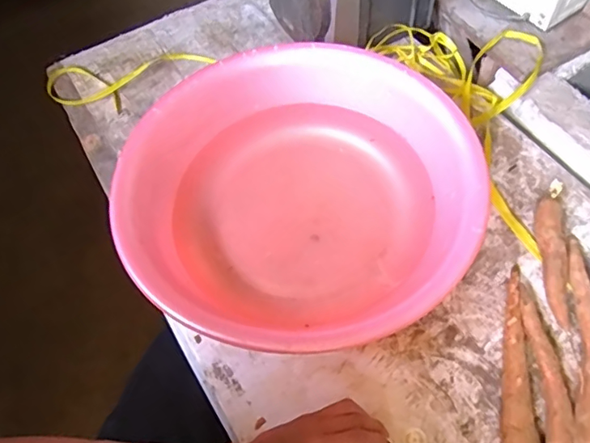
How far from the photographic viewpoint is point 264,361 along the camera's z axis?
58.2 centimetres

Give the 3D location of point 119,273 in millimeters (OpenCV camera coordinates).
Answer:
(-467, 139, 1356)

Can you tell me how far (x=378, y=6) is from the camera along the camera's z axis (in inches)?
30.22

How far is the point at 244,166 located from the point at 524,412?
1.447 feet

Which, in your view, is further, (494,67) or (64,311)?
(64,311)

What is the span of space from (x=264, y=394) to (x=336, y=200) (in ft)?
0.852

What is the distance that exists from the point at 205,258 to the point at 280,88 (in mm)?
257

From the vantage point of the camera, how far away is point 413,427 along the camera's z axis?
535 millimetres

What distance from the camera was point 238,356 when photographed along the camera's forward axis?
23.20 inches

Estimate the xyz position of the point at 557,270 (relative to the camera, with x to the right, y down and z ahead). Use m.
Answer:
(0.309, 0.058, 0.593)

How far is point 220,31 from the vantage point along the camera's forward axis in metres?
0.908

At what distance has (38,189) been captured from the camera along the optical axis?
1653 mm

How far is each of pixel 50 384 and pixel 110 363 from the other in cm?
13.8

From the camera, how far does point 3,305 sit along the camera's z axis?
1.259 m

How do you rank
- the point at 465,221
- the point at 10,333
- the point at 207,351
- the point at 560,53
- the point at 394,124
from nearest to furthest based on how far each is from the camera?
the point at 465,221, the point at 207,351, the point at 394,124, the point at 560,53, the point at 10,333

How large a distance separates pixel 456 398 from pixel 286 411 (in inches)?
7.30

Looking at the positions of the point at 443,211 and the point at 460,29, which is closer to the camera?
the point at 443,211

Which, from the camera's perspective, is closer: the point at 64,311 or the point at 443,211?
the point at 443,211

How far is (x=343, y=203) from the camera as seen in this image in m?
0.668

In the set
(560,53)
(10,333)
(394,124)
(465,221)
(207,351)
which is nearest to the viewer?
(465,221)

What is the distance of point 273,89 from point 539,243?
40.1 cm

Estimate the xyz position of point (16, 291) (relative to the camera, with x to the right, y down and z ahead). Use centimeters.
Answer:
(-69.4, 17.4, 127.6)

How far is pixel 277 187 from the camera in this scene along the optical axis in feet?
2.211
